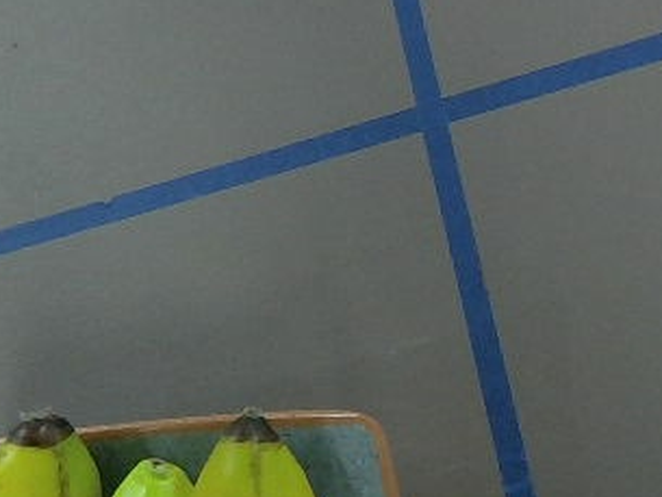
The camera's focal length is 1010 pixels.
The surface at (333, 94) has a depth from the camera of 39 cm.
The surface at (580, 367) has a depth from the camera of 34 cm.
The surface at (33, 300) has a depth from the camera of 41 cm.
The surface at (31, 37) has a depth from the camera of 44 cm.
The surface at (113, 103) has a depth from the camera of 42 cm.
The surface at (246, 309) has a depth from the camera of 38 cm.
